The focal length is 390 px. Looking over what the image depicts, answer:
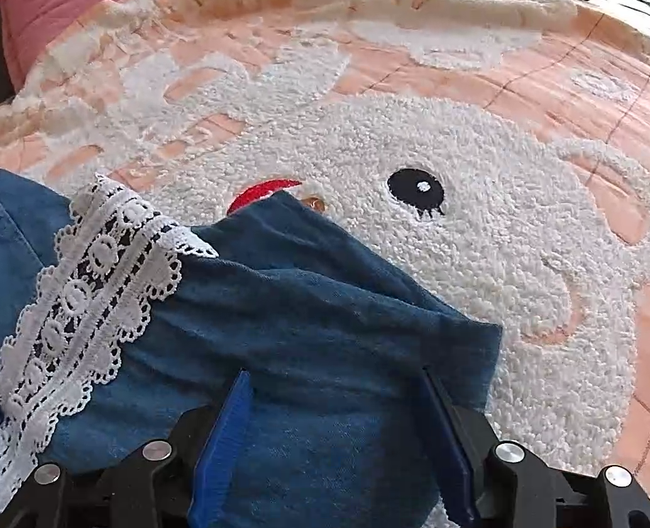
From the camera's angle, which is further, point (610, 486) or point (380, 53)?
point (380, 53)

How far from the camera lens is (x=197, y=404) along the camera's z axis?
4.25 inches

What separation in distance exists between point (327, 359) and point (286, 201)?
6.6 cm

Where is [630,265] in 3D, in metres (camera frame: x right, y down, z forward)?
(0.142, -0.002, 0.140)

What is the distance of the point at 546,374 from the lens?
11.6 cm

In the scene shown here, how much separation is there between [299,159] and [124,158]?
0.14 metres

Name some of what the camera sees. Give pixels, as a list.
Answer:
- lace (99,286)

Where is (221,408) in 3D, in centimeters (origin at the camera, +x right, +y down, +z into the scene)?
(-2.6, 3.6, 9.1)

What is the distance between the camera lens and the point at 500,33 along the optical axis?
0.990 feet

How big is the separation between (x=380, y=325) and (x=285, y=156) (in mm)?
130

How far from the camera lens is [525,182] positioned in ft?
0.58

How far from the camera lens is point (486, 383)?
4.20 inches

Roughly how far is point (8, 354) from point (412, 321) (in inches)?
6.31

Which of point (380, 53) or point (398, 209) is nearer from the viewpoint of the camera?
point (398, 209)

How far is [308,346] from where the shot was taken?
11.4 cm

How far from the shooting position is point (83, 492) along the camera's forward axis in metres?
0.06

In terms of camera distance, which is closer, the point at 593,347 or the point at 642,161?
the point at 593,347

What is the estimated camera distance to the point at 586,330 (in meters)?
0.12
